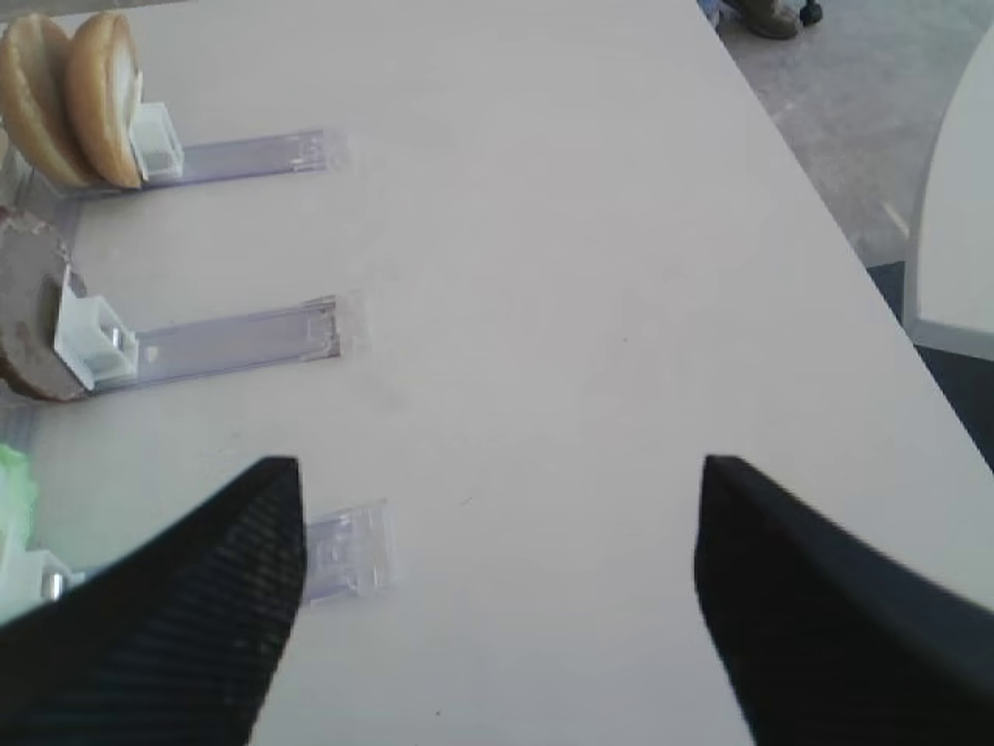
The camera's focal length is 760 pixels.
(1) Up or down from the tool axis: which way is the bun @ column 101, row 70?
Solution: up
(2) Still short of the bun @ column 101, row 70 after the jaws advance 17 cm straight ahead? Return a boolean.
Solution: true
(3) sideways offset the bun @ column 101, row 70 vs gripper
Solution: 8.3 in left
